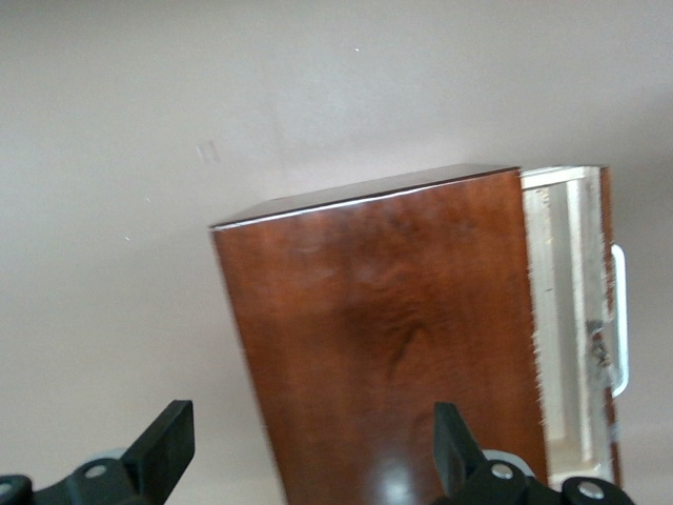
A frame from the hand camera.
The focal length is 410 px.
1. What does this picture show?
A glossy reddish-brown, box-shaped piece of furniture with a slightly open front and a pale handle stands against a plain light background, with black gripper fingers at the bottom of the view.
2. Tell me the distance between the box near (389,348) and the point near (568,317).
around 188 millimeters
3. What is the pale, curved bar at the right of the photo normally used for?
Pulling something open
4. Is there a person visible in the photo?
No
